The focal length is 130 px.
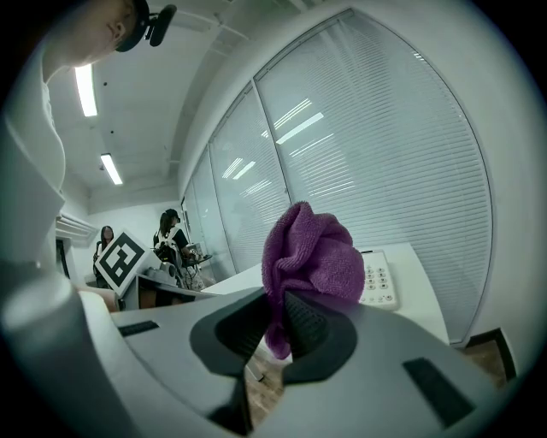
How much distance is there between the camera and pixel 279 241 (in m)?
0.096

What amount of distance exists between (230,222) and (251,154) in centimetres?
81.5

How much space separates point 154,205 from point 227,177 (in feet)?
12.220

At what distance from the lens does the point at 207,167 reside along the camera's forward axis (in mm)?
1759

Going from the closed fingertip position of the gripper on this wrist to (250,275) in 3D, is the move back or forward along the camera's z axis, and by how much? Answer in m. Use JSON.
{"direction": "forward", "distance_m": 0.549}

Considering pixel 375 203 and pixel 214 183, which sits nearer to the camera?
pixel 375 203

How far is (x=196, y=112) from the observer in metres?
1.905

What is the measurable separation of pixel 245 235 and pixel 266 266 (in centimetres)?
124.5

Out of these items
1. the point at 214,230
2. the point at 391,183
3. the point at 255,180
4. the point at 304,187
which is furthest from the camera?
the point at 214,230

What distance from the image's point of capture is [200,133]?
1.779m

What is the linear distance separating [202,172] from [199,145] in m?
0.497

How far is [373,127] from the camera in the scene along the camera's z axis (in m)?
0.443

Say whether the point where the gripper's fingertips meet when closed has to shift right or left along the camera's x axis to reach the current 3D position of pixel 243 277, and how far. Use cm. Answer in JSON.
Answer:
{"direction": "left", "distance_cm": 15.5}

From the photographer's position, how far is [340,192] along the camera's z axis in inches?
24.96

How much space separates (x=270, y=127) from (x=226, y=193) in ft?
2.923

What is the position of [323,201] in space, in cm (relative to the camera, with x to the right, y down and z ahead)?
(28.5, -10.8, 71.1)

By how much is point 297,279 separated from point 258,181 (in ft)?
3.356

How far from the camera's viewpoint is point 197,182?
86.05 inches

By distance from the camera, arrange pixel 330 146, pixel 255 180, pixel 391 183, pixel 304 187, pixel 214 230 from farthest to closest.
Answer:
pixel 214 230
pixel 255 180
pixel 304 187
pixel 330 146
pixel 391 183

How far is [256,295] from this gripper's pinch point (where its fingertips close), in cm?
2.6

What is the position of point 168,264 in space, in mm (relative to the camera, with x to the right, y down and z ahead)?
(-160, 68, 159)

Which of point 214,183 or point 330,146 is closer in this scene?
point 330,146

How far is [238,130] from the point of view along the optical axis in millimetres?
1115

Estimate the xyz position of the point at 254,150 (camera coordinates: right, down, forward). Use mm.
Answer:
(-167, -594, 1010)

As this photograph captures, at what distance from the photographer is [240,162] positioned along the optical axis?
116.7 cm

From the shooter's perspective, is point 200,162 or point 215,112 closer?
point 215,112

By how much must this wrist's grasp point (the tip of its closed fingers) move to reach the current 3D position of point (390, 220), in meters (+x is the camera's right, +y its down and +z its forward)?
(0.552, -0.053, 0.379)
